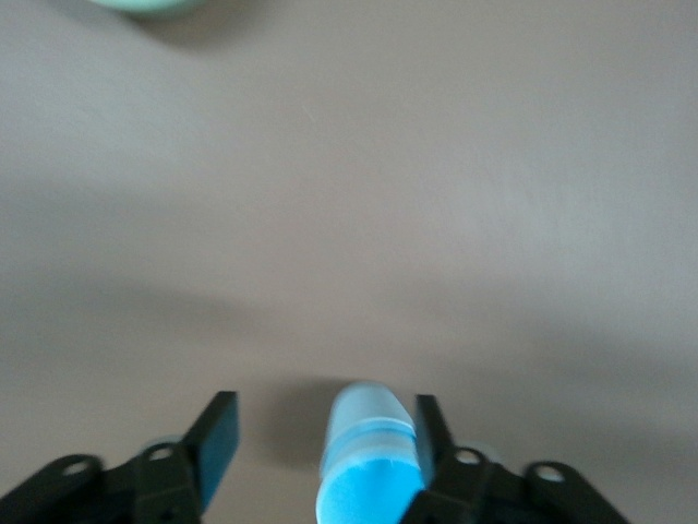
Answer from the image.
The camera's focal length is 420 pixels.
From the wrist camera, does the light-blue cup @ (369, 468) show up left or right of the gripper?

Right

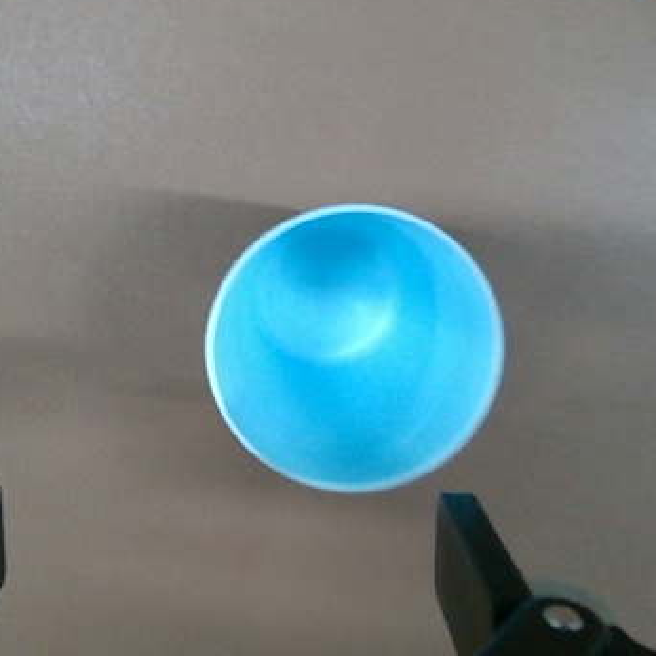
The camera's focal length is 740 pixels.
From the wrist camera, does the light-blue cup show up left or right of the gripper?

Right

